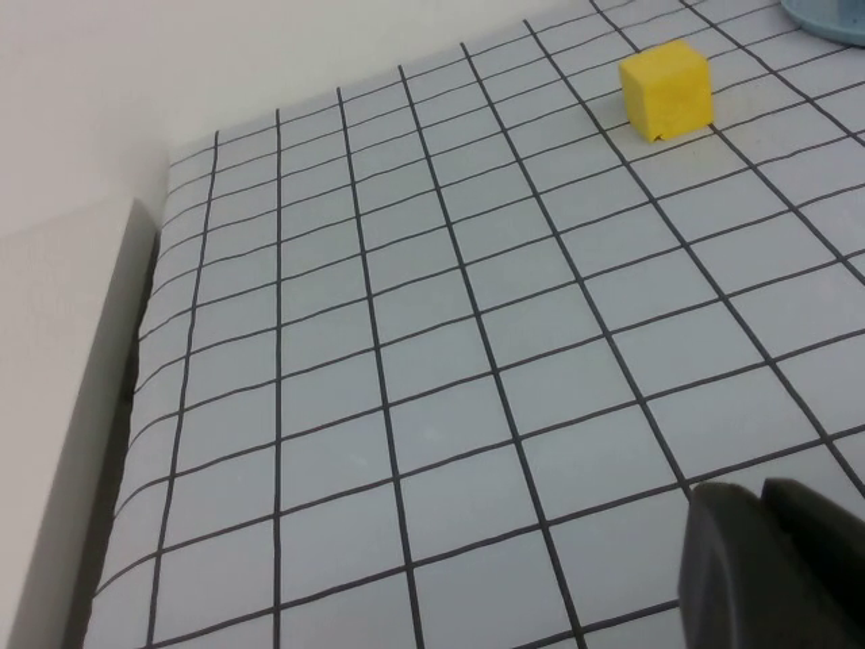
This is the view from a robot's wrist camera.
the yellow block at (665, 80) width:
4.4 centimetres
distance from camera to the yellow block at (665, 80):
40.9 centimetres
